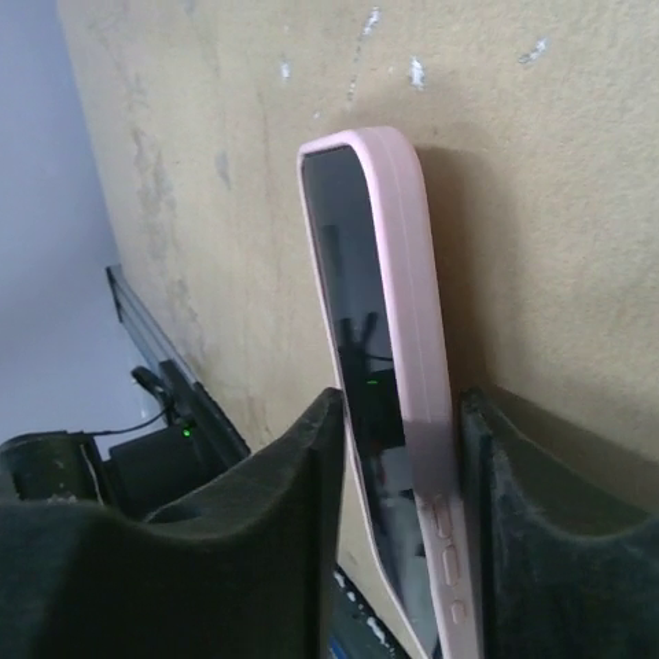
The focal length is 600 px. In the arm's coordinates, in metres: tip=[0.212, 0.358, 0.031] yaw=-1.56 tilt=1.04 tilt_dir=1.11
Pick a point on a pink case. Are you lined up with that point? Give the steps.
Pink case: at (387, 157)
Spot straight below the gripper: (402, 400)
Gap right in the picture: about -0.002 m
Gap up in the picture: about 0.059 m
Picture right, in the arm's axes = (cos(yaw), sin(yaw)) = (cos(-1.56), sin(-1.56)) = (0.011, -1.000)
Picture up, in the arm's axes = (-sin(yaw), cos(yaw)) = (1.000, 0.011)
Move = gap right * picture right + gap up * picture up = -0.002 * (0.011, -1.000) + 0.059 * (1.000, 0.011) = (0.059, 0.003) m
New position = tip + move = (0.212, 0.358) + (0.059, 0.003) = (0.271, 0.361) m
Distance to move = sqrt(0.059^2 + 0.003^2) = 0.059 m
Lined up (within 0.02 m)? 0.059 >= 0.02, so no
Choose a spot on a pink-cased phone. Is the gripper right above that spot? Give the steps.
Pink-cased phone: at (408, 312)
Spot straight below the gripper: (402, 400)
Gap right in the picture: about 0.008 m
Gap up in the picture: about 0.028 m
Picture right, in the arm's axes = (cos(yaw), sin(yaw)) = (cos(-1.56), sin(-1.56)) = (0.011, -1.000)
Picture up, in the arm's axes = (-sin(yaw), cos(yaw)) = (1.000, 0.011)
Move = gap right * picture right + gap up * picture up = 0.008 * (0.011, -1.000) + 0.028 * (1.000, 0.011) = (0.028, -0.008) m
New position = tip + move = (0.212, 0.358) + (0.028, -0.008) = (0.240, 0.350) m
Distance to move = sqrt(0.028^2 + (-0.008)^2) = 0.029 m
Lined up (within 0.02 m)? 0.029 >= 0.02, so no
